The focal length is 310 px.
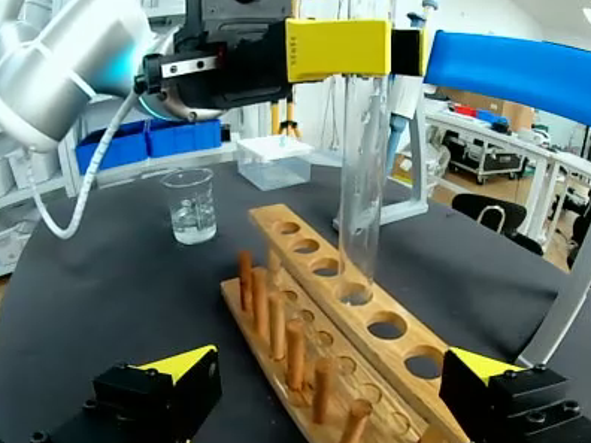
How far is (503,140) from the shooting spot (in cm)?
144.7

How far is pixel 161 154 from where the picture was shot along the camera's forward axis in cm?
159.0

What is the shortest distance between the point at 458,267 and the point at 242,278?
10.01 inches

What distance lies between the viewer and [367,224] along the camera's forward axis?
0.490 ft

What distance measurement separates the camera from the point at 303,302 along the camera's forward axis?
10.78 inches

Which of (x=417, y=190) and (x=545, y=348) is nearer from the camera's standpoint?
(x=545, y=348)

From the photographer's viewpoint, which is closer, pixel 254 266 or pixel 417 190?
pixel 254 266

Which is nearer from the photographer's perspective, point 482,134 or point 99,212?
point 99,212

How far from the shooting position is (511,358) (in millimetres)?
209

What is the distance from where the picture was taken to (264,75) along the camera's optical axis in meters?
0.16

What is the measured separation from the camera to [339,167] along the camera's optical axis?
25.86 inches

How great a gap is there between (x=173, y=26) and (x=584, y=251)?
2.22 m

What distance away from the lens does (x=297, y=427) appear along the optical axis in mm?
179

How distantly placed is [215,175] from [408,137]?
2934mm

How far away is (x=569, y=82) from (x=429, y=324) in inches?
9.93

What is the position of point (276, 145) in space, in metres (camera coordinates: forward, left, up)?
(0.574, 0.036, 0.141)

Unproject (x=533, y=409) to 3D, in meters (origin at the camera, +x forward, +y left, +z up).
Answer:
(0.052, -0.059, -0.047)

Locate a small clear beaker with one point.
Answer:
(190, 205)

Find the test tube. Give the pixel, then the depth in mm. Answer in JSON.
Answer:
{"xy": [357, 161], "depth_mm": 137}
